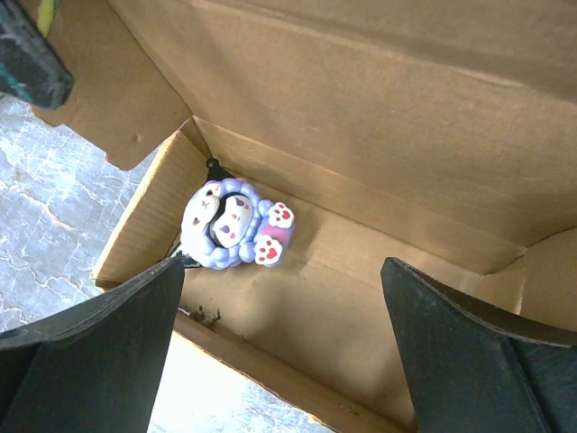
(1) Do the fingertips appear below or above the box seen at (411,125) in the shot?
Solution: Below
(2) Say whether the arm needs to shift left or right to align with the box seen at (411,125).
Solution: Right
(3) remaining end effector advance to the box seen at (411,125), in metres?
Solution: 0.011 m
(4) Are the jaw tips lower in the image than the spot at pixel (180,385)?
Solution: No
